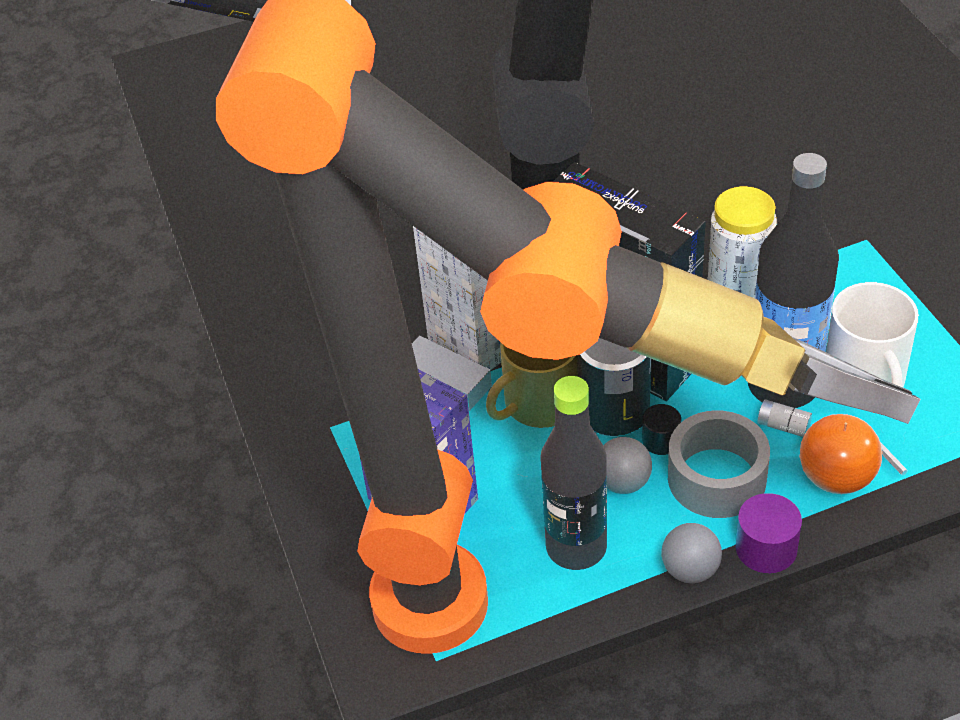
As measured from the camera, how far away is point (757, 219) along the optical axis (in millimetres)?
1595

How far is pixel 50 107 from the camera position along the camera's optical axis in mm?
3065

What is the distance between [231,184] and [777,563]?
0.847 m

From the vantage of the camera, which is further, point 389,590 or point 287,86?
point 389,590

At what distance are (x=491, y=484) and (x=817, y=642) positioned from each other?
777mm

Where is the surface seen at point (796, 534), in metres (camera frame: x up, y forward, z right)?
(-0.163, 1.434, 0.296)

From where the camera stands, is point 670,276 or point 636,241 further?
point 636,241

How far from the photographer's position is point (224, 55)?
82.03 inches

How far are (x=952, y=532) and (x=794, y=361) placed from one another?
1.283m

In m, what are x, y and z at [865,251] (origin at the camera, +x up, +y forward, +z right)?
(0.124, 1.748, 0.439)

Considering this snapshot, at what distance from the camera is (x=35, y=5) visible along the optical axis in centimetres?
331.3

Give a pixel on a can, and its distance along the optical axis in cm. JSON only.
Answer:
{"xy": [615, 387], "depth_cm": 152.7}

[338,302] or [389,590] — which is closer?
[338,302]

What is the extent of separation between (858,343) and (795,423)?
0.102 metres

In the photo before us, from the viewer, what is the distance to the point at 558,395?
1326 mm

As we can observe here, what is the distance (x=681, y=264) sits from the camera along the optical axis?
1.486 metres

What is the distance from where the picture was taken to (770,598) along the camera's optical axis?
2.180 metres

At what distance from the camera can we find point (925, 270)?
67.78 inches
